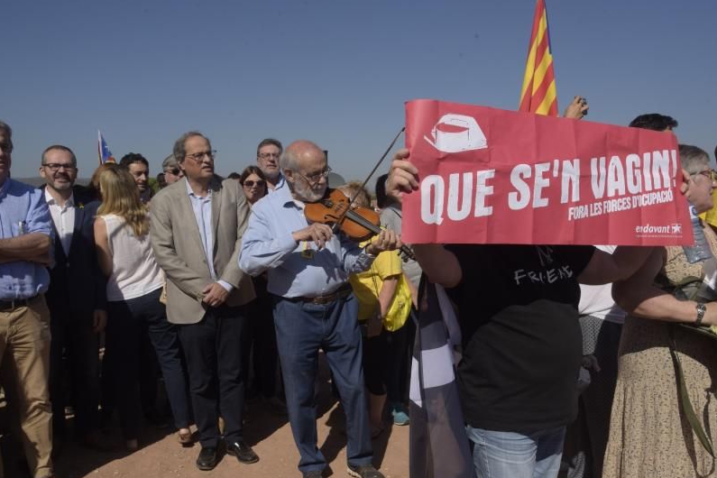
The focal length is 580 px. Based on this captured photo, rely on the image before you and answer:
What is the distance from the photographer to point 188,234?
4.34 m

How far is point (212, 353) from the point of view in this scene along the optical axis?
4.49 meters

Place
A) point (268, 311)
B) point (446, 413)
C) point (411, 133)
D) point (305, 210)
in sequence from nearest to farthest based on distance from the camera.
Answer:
1. point (411, 133)
2. point (446, 413)
3. point (305, 210)
4. point (268, 311)

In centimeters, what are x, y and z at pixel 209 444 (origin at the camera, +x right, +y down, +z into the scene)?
(-114, 158, 447)

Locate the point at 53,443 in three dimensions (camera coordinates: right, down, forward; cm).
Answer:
(-245, 164, 471)

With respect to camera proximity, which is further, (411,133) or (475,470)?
(475,470)

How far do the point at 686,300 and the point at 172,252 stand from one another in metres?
3.37

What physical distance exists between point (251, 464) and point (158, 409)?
1.39 meters

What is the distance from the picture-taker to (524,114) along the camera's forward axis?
7.07 ft

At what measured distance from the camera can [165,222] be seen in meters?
4.36

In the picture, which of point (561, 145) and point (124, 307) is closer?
point (561, 145)

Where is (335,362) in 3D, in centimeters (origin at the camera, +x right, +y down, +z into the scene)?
(-16, 86, 405)

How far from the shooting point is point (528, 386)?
2.23 meters

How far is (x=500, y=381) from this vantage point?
2230 millimetres

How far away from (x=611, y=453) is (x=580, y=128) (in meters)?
1.61

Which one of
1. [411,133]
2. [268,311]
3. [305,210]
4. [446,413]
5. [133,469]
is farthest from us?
[268,311]

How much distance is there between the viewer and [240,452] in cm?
449

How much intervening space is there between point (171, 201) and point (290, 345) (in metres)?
1.44

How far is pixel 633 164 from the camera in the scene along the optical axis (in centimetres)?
235

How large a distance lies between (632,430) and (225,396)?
298 centimetres

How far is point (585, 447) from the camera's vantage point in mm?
3641

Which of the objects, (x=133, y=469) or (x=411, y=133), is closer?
(x=411, y=133)

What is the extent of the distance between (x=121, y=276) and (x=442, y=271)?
331cm
